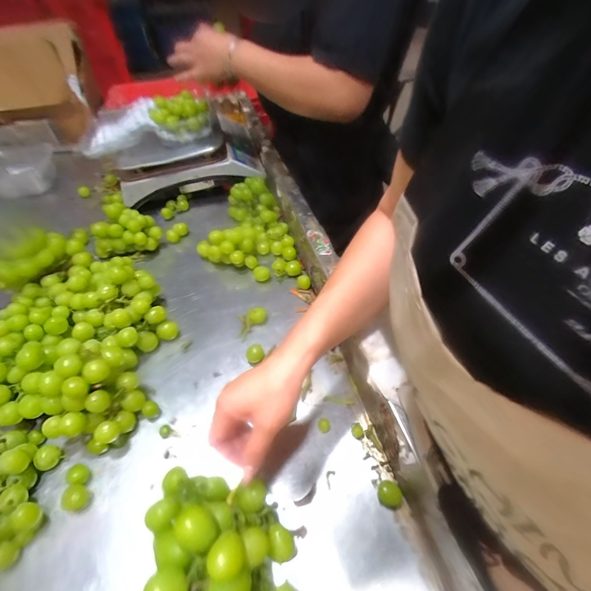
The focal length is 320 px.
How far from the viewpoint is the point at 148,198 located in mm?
715

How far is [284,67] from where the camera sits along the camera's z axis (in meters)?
0.525

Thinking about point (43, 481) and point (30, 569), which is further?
point (43, 481)

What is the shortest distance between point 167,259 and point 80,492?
0.406 meters

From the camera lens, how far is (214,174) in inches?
28.25

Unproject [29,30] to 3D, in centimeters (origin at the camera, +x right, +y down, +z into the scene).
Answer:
(-66.3, -66.1, 79.4)

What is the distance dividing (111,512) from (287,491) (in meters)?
0.199

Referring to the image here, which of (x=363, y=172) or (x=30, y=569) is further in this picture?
(x=363, y=172)

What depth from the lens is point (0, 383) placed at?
0.387 m

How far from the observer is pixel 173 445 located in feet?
1.319

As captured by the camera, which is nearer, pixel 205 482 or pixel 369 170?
pixel 205 482

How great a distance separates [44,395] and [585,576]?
47.5cm

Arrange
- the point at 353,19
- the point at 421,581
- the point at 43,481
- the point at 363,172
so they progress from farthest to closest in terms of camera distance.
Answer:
1. the point at 363,172
2. the point at 353,19
3. the point at 43,481
4. the point at 421,581

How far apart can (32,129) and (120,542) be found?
3.912 feet

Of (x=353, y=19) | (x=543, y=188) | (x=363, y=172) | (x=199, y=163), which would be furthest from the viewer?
(x=363, y=172)

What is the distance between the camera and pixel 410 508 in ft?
1.085

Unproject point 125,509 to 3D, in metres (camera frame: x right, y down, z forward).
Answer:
(-0.191, 0.240, 0.358)

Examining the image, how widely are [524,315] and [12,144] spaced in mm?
1395

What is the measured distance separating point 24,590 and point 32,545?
0.126ft

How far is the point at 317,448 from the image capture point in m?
0.382

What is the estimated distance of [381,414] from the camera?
0.359 meters

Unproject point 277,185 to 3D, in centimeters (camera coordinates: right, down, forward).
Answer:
(-3.8, -22.8, 66.1)

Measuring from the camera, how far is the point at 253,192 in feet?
2.198
